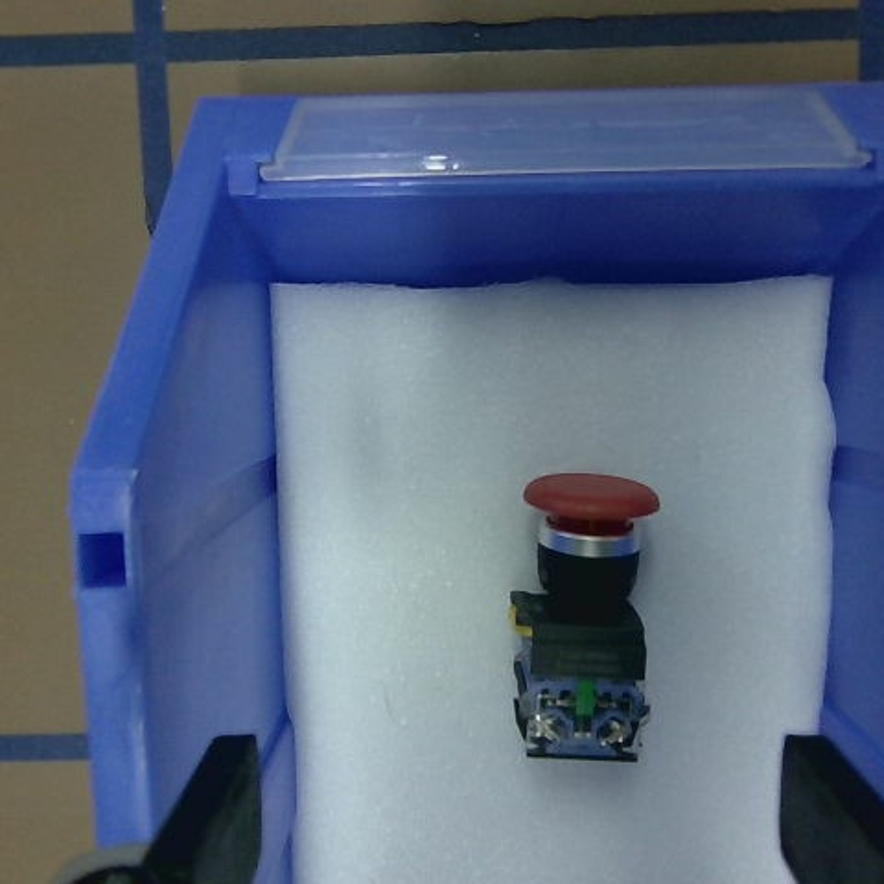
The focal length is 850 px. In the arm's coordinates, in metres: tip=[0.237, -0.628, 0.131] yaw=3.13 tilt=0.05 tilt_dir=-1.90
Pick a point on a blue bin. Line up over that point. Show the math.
Blue bin: pixel (875, 203)
Where the gripper would land: (498, 604)
Offset right in the picture ≈ 0.101 m
Offset up in the picture ≈ 0.116 m
Picture right, in the arm's axes = (cos(yaw), sin(yaw)) = (cos(3.13), sin(3.13)) = (-1.000, 0.012)
Picture up, in the arm's axes = (-sin(yaw), cos(yaw)) = (-0.012, -1.000)
Move = offset right × picture right + offset up × picture up = 0.101 × (-1.000, 0.012) + 0.116 × (-0.012, -1.000) = (-0.102, -0.115) m
Target = tip + move = (0.237, -0.628) + (-0.102, -0.115) = (0.135, -0.743) m
Length of the move = √((-0.102)² + (-0.115)²) = 0.154 m
Lined up already (within 0.02 m)? 0.154 ≥ 0.02, so no
